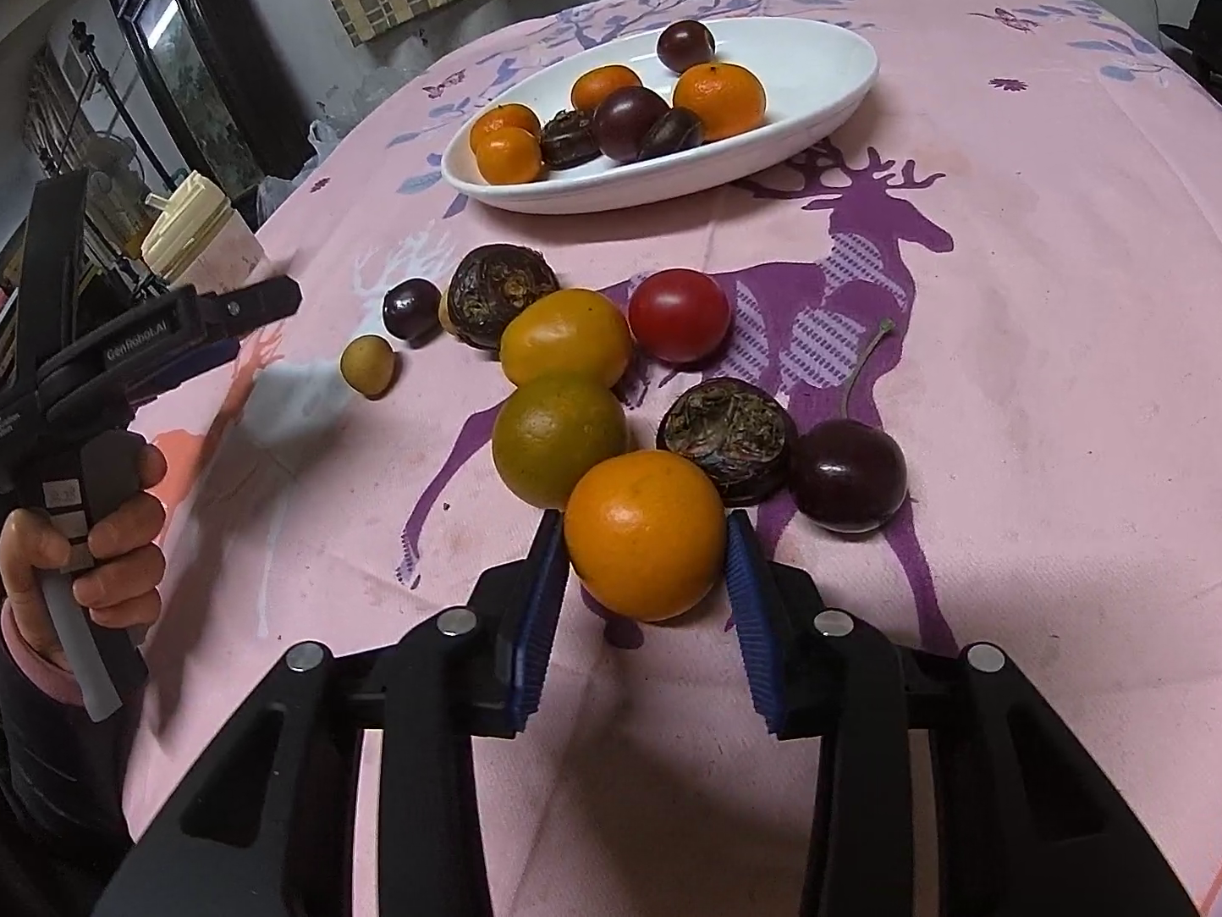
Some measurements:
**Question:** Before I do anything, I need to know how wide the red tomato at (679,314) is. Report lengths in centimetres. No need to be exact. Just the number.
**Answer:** 3

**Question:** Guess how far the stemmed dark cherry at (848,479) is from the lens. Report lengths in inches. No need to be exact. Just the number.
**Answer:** 4

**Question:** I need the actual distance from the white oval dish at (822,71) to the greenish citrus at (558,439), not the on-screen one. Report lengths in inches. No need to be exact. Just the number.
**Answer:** 11

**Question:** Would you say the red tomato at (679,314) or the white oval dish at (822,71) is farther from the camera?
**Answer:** white oval dish

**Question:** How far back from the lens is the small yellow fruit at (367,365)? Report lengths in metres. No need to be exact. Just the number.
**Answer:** 0.20

